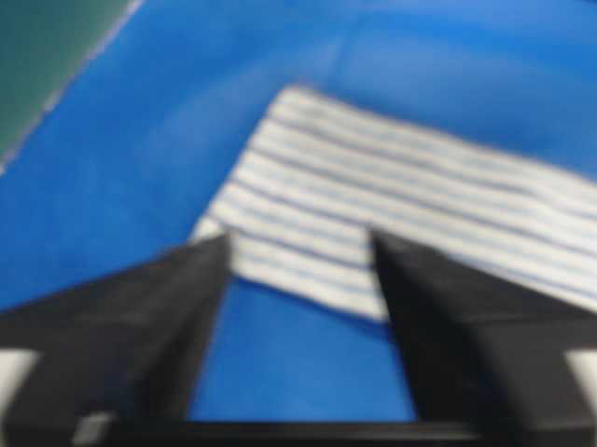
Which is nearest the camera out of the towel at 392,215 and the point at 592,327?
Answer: The point at 592,327
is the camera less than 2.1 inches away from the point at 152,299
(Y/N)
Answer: N
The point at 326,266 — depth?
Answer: 31.3 centimeters
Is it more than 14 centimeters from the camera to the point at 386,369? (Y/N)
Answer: Y
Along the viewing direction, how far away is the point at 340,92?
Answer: 38.2 centimeters
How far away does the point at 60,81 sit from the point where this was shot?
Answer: 38.4 centimeters
